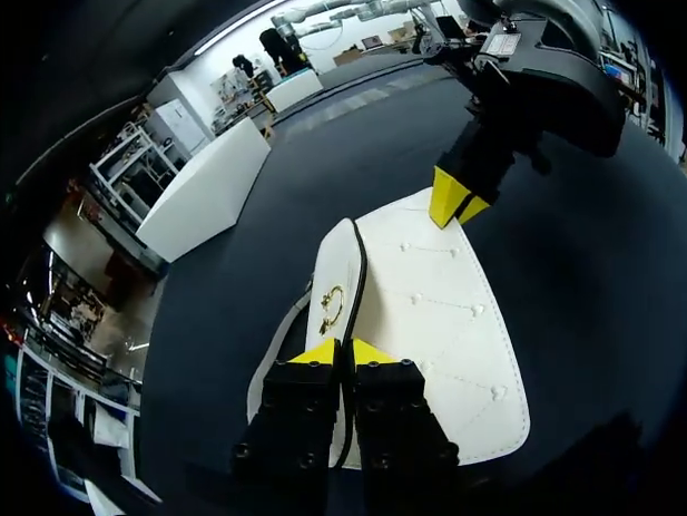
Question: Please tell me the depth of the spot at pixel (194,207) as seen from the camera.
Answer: About 43.2 cm

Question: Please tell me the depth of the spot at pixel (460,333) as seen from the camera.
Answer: About 11.7 cm

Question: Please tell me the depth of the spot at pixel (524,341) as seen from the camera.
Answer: About 14.4 cm

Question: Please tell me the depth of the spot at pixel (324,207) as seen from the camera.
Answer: About 36.5 cm

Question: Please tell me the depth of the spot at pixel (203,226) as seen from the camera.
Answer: About 47.2 cm

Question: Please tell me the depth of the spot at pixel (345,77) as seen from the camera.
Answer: About 120.5 cm

